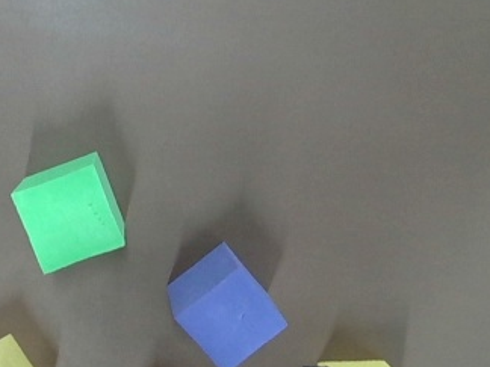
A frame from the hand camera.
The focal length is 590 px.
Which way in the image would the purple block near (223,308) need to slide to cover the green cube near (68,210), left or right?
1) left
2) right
1) left
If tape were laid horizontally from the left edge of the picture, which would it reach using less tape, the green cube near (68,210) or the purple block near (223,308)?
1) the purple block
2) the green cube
2) the green cube
